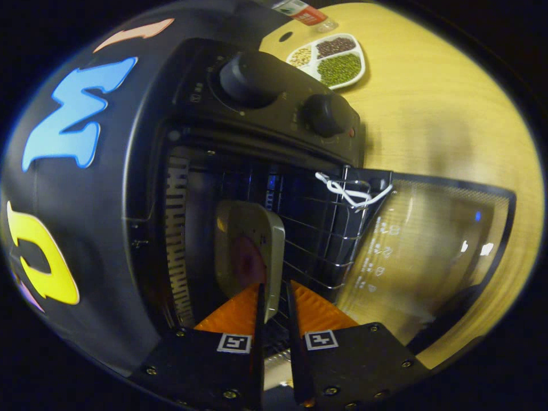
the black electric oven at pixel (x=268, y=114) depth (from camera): 0.091 meters.
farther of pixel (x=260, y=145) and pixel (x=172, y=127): Pixel (x=260, y=145).
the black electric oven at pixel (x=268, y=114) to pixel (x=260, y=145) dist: 0.022 meters.
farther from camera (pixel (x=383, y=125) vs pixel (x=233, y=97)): Pixel (x=383, y=125).
